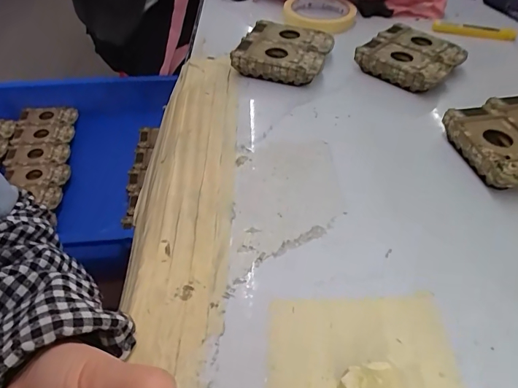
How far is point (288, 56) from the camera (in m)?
0.46
